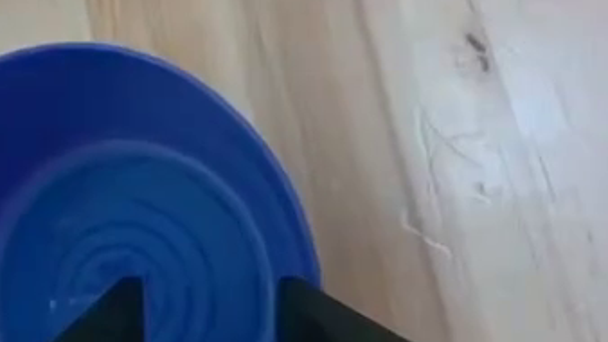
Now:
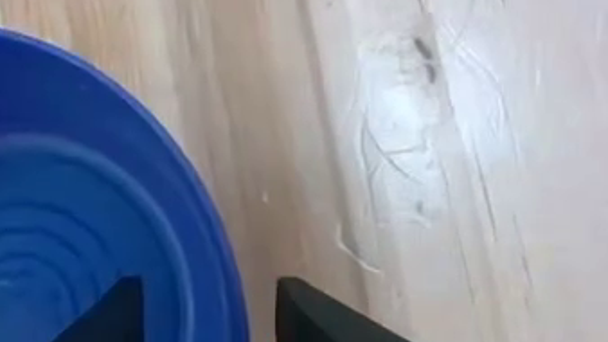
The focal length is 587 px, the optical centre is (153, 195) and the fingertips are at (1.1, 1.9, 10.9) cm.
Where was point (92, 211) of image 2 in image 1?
[179, 202]
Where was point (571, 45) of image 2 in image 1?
out of view
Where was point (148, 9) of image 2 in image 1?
[221, 27]
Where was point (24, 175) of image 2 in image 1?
[119, 176]
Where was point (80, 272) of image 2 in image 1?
[169, 258]
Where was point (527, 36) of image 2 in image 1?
[576, 25]
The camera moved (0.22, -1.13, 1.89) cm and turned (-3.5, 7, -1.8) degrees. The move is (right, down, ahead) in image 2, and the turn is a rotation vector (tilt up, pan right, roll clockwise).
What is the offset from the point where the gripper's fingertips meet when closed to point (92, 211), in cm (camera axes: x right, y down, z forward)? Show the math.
In image 1: (179, 202)
Lens distortion: small
With the camera's turn undone = (179, 202) rotated by (3.5, -7, 1.8) degrees = (107, 166)
Parallax in y = 166 − 211 = -45 px
Pixels from centre = 166 − 195 = -29 px
Depth = (focal length × move down − pixels from centre × move ahead) / parallax = (587 × (-1.13) − (-29) × 1.89) / (-45) = (-663.31 − (-54.81)) / (-45) = -608.5 / (-45) = 13.5 cm
Right of the camera = (x − centre x) × depth / focal length = (92 − 153) × 13.5 / 587 = -1.4 cm
Down from the camera = (y − centre y) × depth / focal length = (211 − 195) × 13.5 / 587 = 0.4 cm
Offset = (right, down, depth) − fingertips = (-1.4, 0.4, 13.5) − (1.1, 1.9, 10.9) = (-2.5, -1.5, 2.6) cm
Between the fingers? no
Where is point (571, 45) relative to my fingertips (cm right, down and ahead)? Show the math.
In image 1: out of view, so can't triangulate
Depth by eye ≈ 12.6 cm
Right of the camera ≈ 9.1 cm
Down from the camera ≈ -3.3 cm
Offset = (right, down, depth) − fingertips = (9.1, -3.3, 12.6) − (1.1, 1.9, 10.9) = (8.0, -5.2, 1.7) cm
Between the fingers? no
